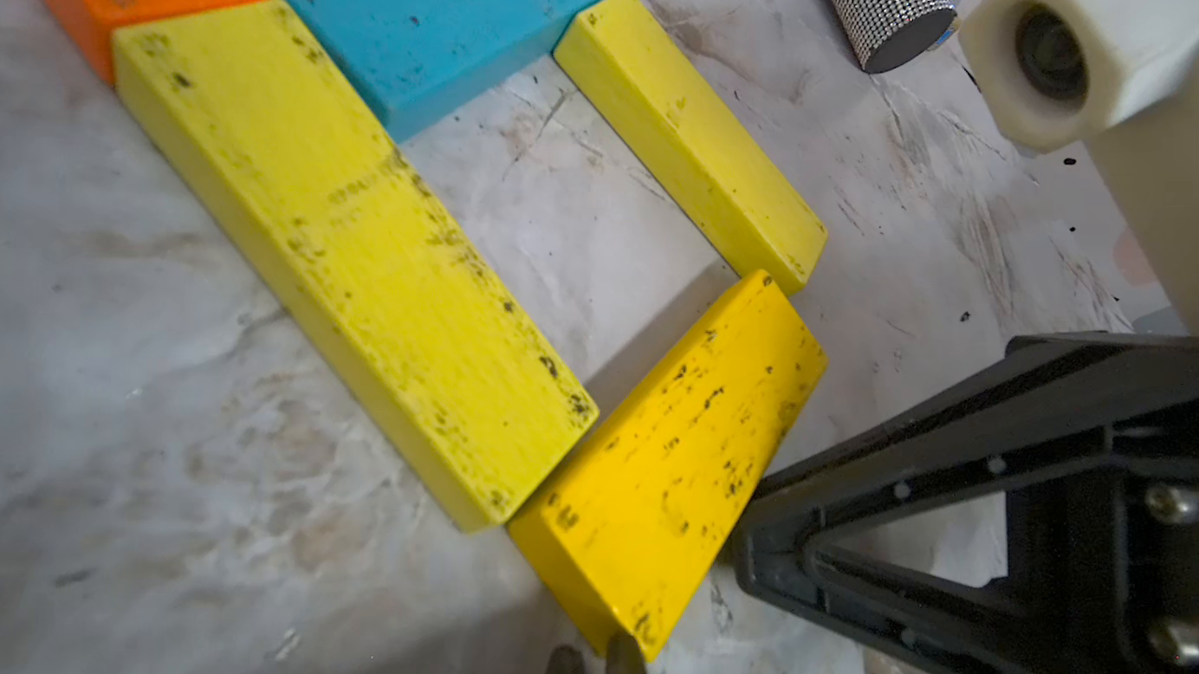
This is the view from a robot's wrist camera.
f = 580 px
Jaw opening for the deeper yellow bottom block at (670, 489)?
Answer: About 3.2 centimeters
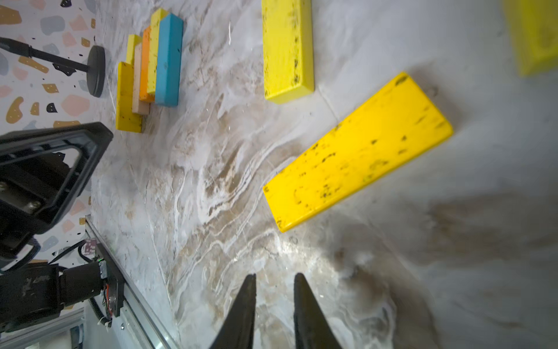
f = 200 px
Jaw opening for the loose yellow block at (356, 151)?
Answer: About 3.0 centimeters
